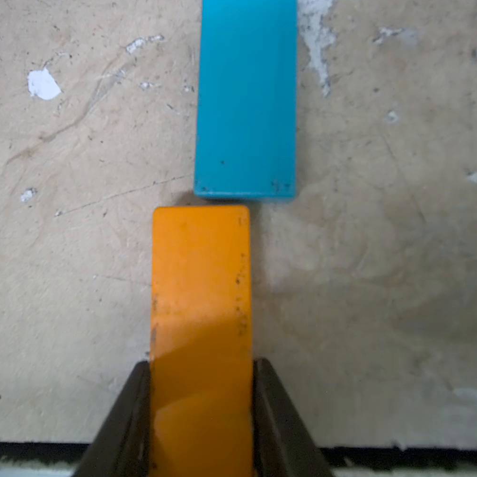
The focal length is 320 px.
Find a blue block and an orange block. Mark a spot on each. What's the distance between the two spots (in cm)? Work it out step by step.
Blue block: pixel (247, 58), depth ≈ 9.5 cm
Orange block: pixel (200, 354), depth ≈ 8.8 cm
Offset across the image ≈ 8.0 cm
Depth offset = 9.5 - 8.8 = 0.7 cm
Total distance = √(offset across the image² + depth offset²) = √(8.0² + 0.7²) = 8.0 cm
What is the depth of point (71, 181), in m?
0.123
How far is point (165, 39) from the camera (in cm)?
11.9
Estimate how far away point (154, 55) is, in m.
0.120
